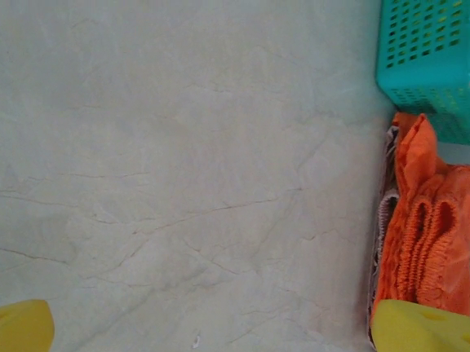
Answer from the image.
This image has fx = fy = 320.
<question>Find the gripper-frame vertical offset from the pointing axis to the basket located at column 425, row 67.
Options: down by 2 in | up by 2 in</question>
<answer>up by 2 in</answer>
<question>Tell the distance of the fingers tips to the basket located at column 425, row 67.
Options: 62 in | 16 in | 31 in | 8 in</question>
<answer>16 in</answer>
